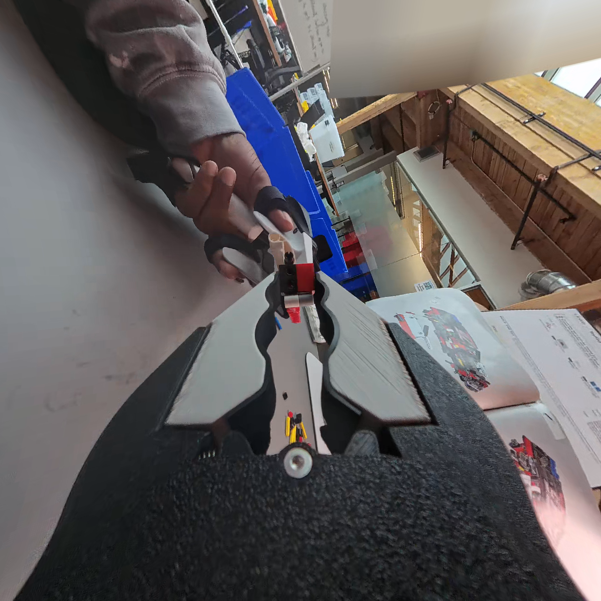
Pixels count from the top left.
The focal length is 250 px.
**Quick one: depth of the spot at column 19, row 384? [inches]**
4.5

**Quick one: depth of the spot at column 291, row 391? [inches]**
14.8

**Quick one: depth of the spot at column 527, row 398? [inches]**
15.3

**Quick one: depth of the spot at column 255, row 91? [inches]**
16.0

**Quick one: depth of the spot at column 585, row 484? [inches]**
13.2

